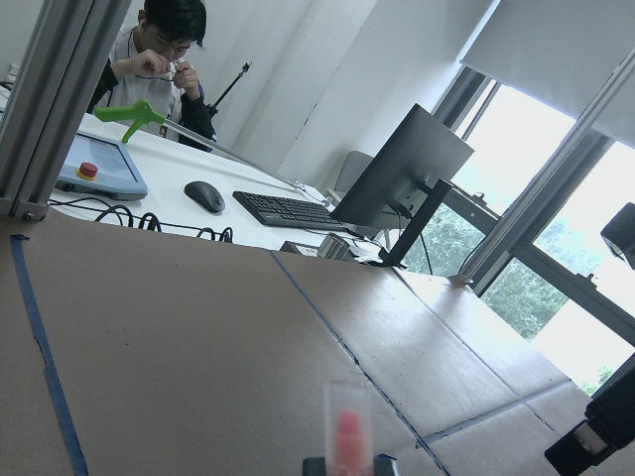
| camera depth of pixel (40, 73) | 17.0 in |
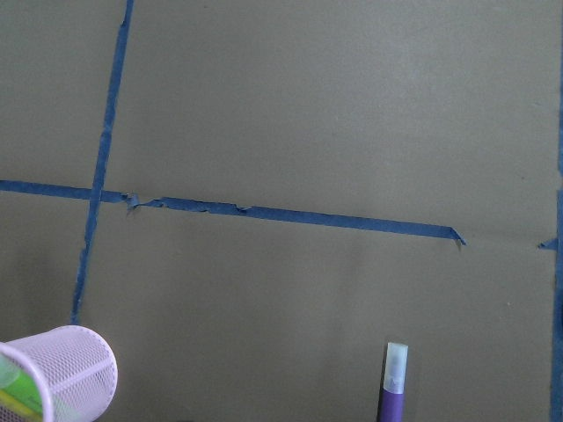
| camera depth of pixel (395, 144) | 13.9 in |
